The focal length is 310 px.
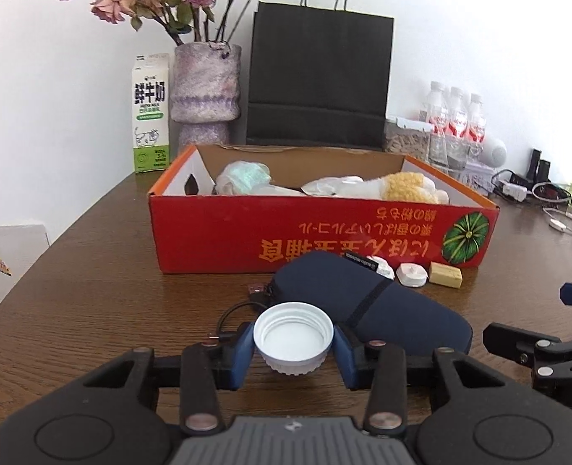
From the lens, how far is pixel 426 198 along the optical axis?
0.831 ft

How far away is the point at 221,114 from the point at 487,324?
48.7 centimetres

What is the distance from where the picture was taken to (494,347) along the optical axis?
139 mm

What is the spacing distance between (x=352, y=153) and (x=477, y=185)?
0.33 m

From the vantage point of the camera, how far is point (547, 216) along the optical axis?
0.51 m

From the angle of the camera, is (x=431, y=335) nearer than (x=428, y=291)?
Yes

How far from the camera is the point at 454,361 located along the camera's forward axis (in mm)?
79

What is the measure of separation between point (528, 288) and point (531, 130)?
2.287ft

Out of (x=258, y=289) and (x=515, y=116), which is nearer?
(x=258, y=289)

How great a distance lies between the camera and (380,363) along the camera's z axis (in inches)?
3.32

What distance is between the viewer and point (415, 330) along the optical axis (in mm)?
164

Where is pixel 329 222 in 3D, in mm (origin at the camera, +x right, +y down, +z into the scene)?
(33, -8, 240)

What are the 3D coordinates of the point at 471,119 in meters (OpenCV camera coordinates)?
(0.428, -0.273, 0.608)

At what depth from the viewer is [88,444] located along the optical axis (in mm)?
41

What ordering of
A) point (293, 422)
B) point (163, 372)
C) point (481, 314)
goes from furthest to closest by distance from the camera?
point (481, 314) → point (163, 372) → point (293, 422)

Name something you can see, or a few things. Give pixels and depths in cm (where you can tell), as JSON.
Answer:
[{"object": "red cardboard box", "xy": [310, 237], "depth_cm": 24.4}, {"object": "black cable", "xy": [223, 316]}, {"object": "white bottle cap", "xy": [293, 336], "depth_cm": 13.7}]

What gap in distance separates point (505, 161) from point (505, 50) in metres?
0.32

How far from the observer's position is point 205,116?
493 mm
